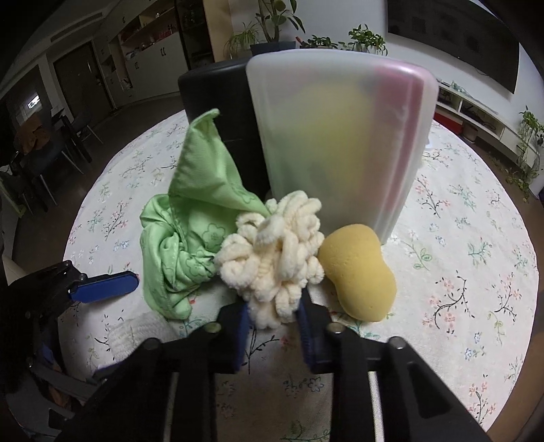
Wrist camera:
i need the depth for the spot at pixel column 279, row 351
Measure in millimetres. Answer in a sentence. The spot at pixel column 279, row 351 lies at roughly 110 mm from the camera.
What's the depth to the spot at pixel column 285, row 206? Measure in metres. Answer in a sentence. The spot at pixel column 285, row 206 sits 0.104 m from the camera.
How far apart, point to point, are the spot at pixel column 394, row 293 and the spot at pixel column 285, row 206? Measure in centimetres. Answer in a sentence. The distance of the spot at pixel column 394, row 293 from the spot at pixel column 285, row 206 is about 7.7 cm.
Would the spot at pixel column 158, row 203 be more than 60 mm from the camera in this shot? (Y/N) Y.
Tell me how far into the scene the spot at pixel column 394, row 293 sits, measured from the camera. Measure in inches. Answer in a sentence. From the lens, the spot at pixel column 394, row 293 is about 3.9 in away.
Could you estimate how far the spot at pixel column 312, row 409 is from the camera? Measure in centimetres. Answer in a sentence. The spot at pixel column 312, row 409 sits 8.7 cm from the camera.
